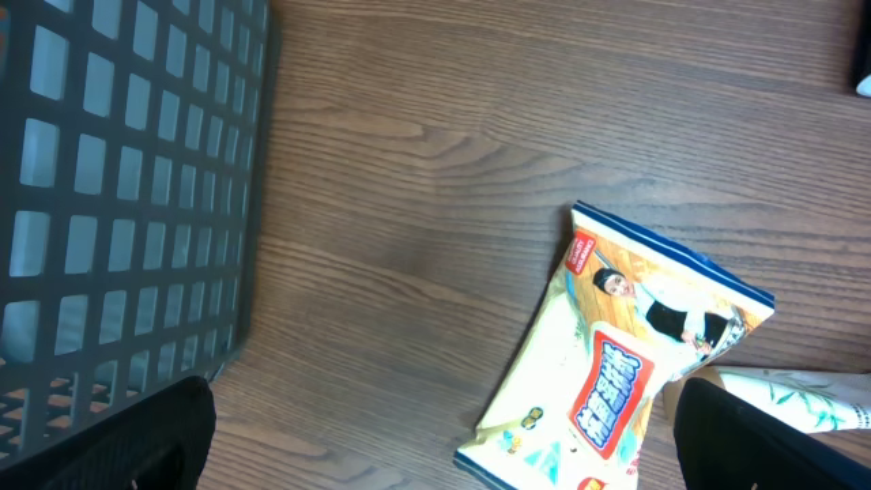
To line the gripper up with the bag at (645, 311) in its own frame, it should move 134 mm to the right and 89 mm down.
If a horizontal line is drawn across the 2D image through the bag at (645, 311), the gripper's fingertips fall below it.
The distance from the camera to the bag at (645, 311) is 282 mm.
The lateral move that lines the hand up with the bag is 134 mm to the right.
